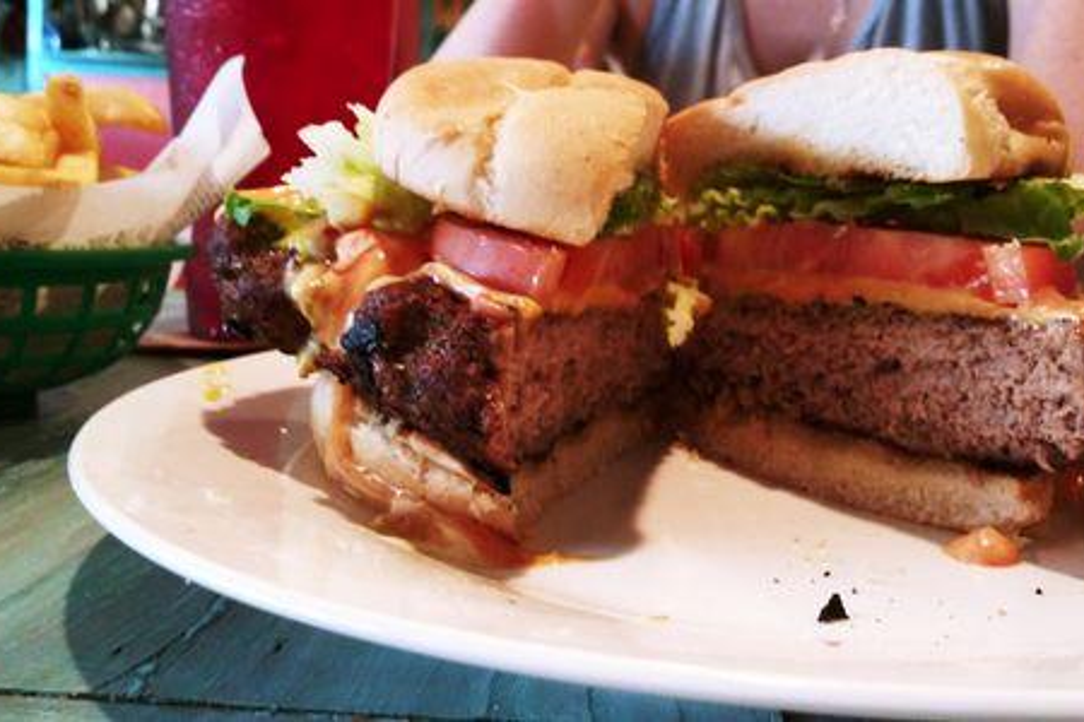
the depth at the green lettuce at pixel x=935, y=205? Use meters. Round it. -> That's 0.38 meters.
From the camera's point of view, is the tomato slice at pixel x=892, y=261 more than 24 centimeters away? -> Yes
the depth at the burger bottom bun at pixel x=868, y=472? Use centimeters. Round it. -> It's about 40 centimeters away.
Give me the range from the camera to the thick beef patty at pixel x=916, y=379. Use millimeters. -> Close to 387 millimeters.
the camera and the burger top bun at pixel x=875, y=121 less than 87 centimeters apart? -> Yes
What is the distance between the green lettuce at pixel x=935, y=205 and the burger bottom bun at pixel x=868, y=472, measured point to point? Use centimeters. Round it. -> Somewhere around 7 centimeters.
